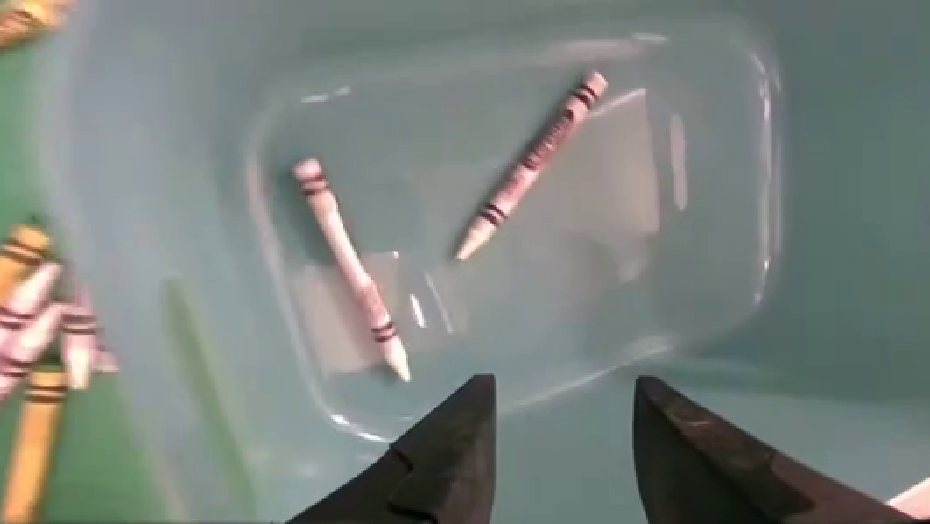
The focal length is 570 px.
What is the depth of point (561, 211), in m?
0.246
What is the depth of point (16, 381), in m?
0.182
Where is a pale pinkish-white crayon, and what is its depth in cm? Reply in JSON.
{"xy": [18, 309], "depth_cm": 17.7}
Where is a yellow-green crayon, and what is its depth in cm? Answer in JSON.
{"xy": [44, 395], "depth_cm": 18.6}
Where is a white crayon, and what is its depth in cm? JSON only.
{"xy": [309, 169], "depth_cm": 20.1}
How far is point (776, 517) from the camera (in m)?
0.060
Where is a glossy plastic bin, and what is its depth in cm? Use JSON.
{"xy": [718, 260], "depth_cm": 28.6}
